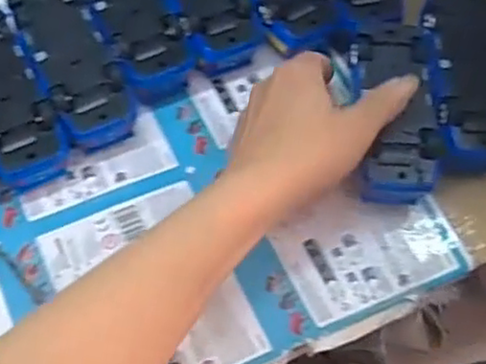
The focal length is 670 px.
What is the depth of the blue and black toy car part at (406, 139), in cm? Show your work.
Edges: (388, 26), (403, 204)
Real span: about 12.2 cm
Span in pixels = sqrt((403 - 388)^2 + (204 - 26)^2) = 179 px
Depth = focal length * real span / span in pixels = 670 * 12.2 / 179 = 45.7 cm
